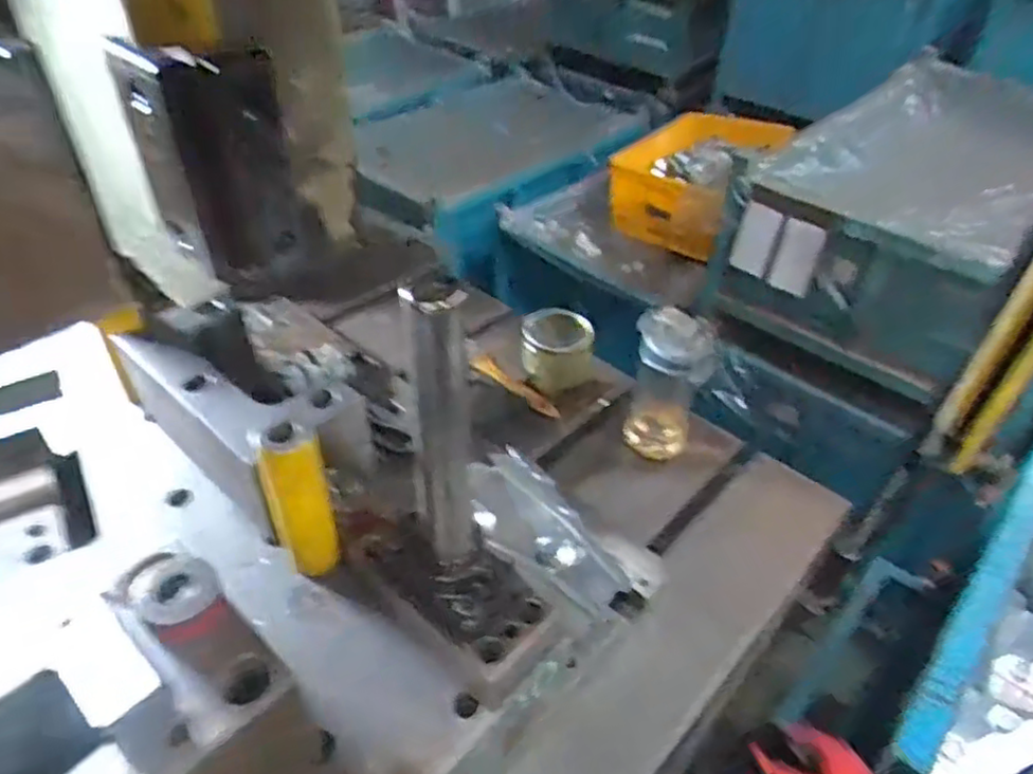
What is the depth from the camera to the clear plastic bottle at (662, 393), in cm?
81.0
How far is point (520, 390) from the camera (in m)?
0.844
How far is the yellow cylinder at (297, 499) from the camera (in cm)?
52.8
